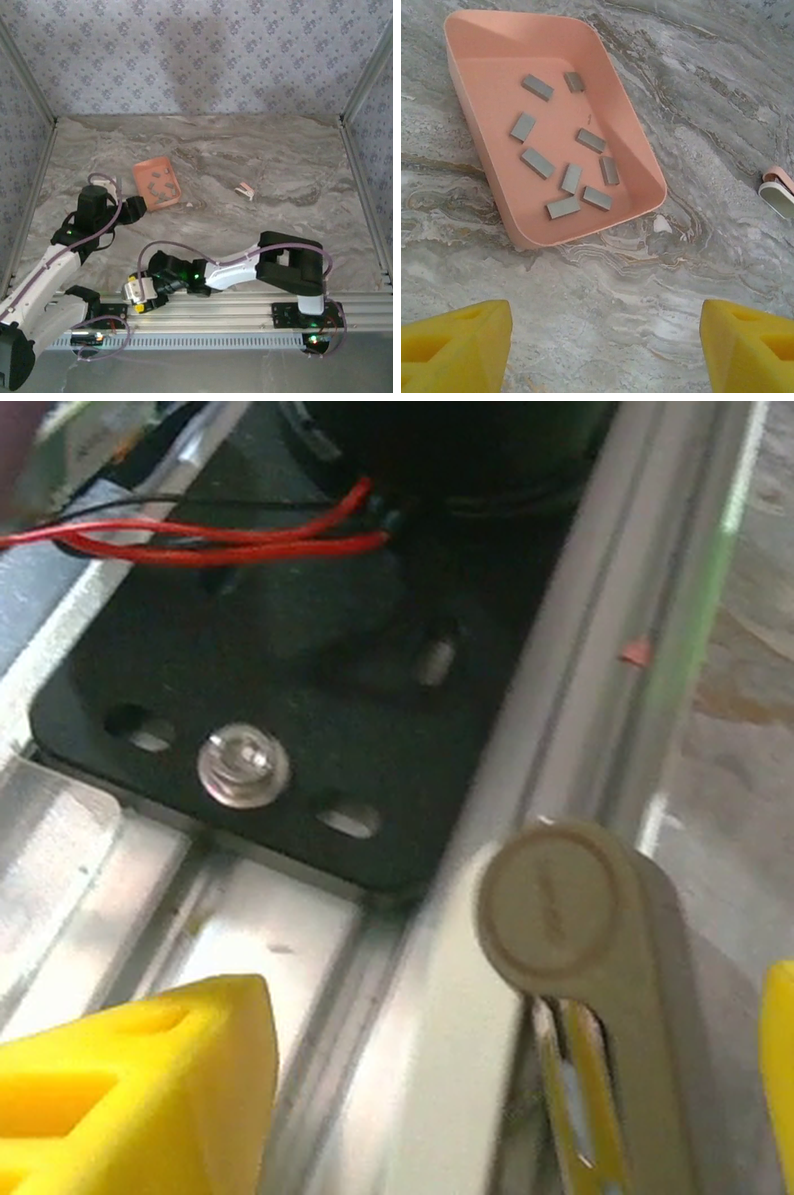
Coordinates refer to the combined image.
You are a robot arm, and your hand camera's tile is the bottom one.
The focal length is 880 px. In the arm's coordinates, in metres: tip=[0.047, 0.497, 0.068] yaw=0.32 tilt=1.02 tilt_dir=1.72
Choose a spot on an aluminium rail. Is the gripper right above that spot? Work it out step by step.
Aluminium rail: pixel (720, 564)
Where the gripper would land: (444, 1067)
Offset right in the image ~ 0.060 m
Offset up in the image ~ 0.105 m
Image right, in the arm's axes = (cos(yaw), sin(yaw)) = (cos(0.32), sin(0.32)) = (0.949, 0.315)
Image up, in the arm's axes = (-sin(yaw), cos(yaw)) = (-0.315, 0.949)
Move = offset right * image right + offset up * image up = 0.060 * (0.949, 0.315) + 0.105 * (-0.315, 0.949) = (0.024, 0.119) m
New position = tip + move = (0.047, 0.497) + (0.024, 0.119) = (0.071, 0.616) m
Distance to move = sqrt(0.024**2 + 0.119**2) = 0.121 m
Lined up (within 0.02 m)? 0.121 >= 0.02, so no
